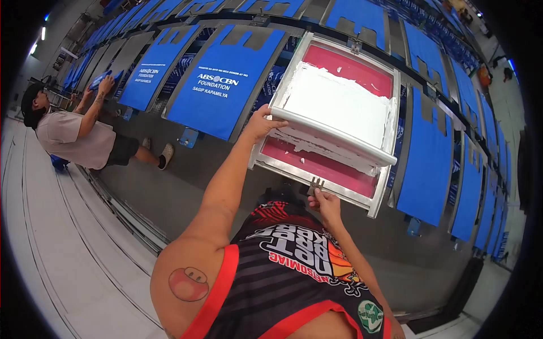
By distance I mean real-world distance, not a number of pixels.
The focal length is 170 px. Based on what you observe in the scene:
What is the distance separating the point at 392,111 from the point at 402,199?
34.1cm

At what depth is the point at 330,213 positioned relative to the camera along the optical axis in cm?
43.3

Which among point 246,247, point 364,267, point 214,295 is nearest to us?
point 214,295

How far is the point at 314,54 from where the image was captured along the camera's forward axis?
0.603m

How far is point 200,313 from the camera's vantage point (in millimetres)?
116

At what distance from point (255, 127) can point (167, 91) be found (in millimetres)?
1762

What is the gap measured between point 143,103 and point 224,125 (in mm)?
524

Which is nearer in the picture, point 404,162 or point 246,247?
point 246,247

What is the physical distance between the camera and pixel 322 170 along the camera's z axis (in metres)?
0.542

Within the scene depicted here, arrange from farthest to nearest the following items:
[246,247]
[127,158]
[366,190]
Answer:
[127,158]
[366,190]
[246,247]

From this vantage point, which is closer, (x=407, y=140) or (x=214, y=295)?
(x=214, y=295)

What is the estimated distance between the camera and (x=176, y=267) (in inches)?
5.89

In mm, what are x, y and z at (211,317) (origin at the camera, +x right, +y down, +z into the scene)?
(-54, 144, 117)

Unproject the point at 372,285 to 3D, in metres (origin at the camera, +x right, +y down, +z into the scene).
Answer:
(0.260, 0.285, 0.296)

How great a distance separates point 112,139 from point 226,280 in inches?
49.06

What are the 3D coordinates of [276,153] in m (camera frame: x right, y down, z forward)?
(0.032, -0.054, 0.561)

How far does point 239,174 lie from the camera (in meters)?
0.421

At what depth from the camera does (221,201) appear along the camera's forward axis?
1.190 ft

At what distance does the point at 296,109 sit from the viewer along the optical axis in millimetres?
580

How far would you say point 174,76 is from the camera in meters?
1.106

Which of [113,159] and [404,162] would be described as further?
[113,159]

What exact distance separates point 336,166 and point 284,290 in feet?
1.508

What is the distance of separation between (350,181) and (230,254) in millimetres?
476
